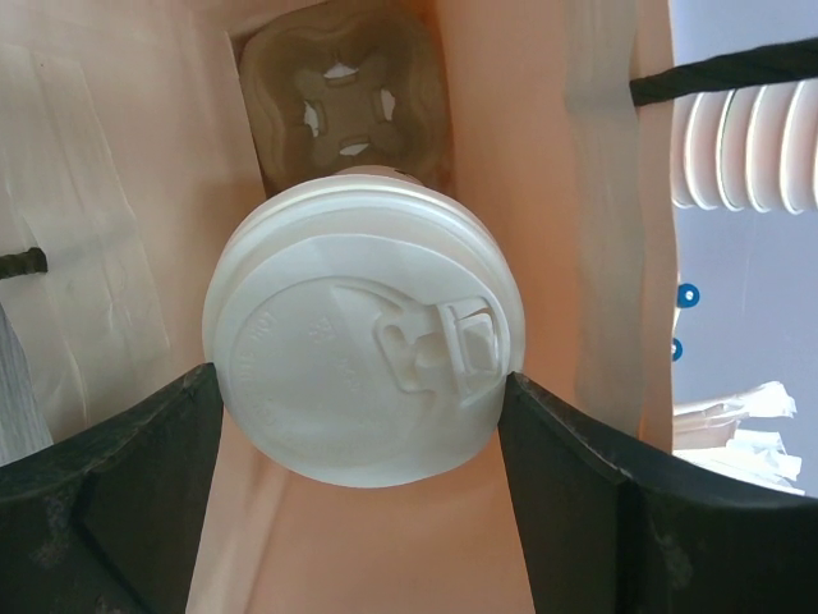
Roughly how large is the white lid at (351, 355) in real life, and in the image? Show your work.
True size ≈ 8.2 cm
Endpoints: (301, 474), (424, 188)
Apparent size = √((424 - 301)² + (474 - 188)²) = 311 px
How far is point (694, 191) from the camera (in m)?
0.364
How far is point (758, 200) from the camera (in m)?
0.341
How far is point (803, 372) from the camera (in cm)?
59.2
